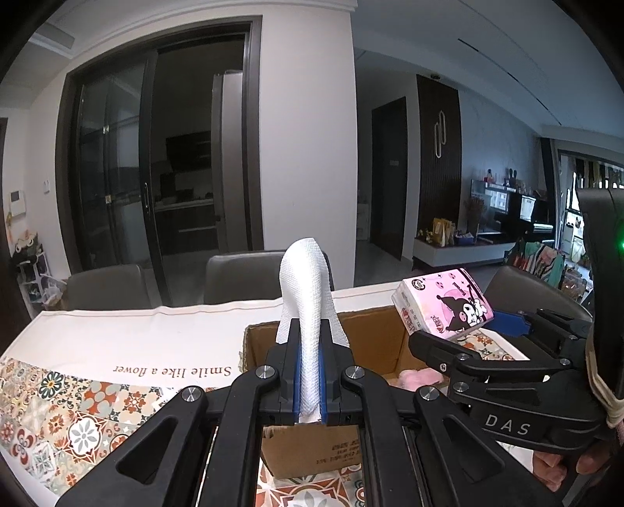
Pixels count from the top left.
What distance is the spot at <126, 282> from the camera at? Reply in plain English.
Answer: The camera depth at the spot at <126, 282> is 58.1 cm.
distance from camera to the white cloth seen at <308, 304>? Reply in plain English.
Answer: Relative to the camera, the white cloth seen at <308, 304> sits at a depth of 12.7 cm.
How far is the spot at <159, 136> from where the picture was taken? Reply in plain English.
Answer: The spot at <159, 136> is at a depth of 259.7 cm.
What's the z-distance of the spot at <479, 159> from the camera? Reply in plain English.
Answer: From the look of it, the spot at <479, 159> is 230.1 cm from the camera.
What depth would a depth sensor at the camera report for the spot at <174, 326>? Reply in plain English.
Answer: Looking through the camera, the spot at <174, 326> is about 50.6 cm away.
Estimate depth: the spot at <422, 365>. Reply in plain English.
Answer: The range from the camera to the spot at <422, 365> is 29.1 cm.
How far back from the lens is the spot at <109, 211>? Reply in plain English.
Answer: The depth of the spot at <109, 211> is 118.4 cm.
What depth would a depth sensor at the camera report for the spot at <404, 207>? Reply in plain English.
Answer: Seen from the camera, the spot at <404, 207> lies at a depth of 271.1 cm.
